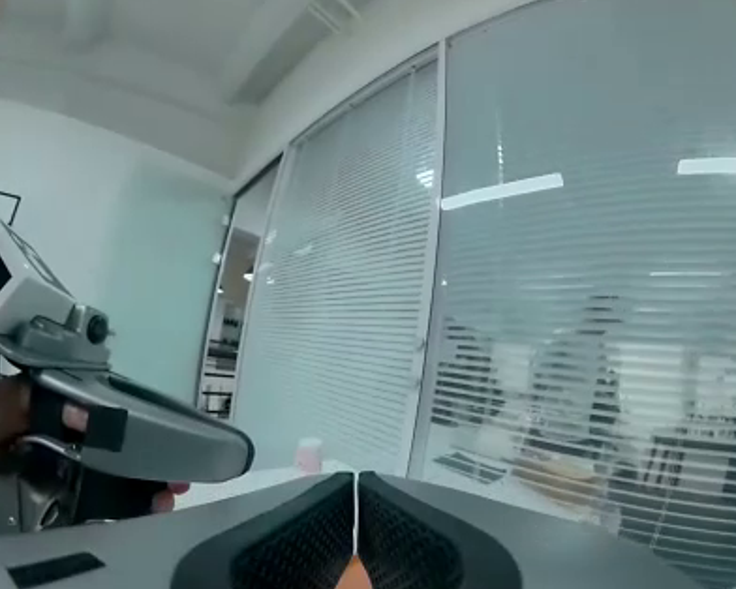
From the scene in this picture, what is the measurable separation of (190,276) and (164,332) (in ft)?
1.51

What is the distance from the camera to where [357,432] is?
28.89 inches

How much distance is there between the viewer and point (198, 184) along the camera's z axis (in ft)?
6.62

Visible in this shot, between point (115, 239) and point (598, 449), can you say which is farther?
point (115, 239)

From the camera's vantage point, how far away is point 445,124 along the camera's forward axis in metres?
0.81

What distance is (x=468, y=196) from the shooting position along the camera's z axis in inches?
27.65

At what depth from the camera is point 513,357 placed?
1.735 feet

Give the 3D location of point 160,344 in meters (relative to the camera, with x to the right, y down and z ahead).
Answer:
(-1.506, 0.328, 1.764)

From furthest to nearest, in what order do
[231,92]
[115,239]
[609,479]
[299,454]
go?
[231,92] > [115,239] > [299,454] > [609,479]

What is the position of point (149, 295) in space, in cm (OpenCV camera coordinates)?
(-156.7, -2.8, 174.8)

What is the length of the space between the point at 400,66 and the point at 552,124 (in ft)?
2.58

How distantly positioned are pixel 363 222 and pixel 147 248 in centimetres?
176.7

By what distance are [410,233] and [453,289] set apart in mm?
224

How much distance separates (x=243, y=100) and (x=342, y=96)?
5.409 feet

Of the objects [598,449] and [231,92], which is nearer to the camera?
[598,449]

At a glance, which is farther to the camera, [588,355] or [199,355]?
[199,355]

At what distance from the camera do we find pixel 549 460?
421 mm

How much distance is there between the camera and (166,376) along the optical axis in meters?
1.75

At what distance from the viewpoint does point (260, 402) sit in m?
1.13

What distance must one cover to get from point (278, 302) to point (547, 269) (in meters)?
1.03

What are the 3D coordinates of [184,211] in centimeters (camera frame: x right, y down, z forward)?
(-139.3, -66.8, 194.4)

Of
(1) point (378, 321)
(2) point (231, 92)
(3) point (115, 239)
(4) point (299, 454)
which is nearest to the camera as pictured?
(4) point (299, 454)

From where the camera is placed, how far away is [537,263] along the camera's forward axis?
543mm
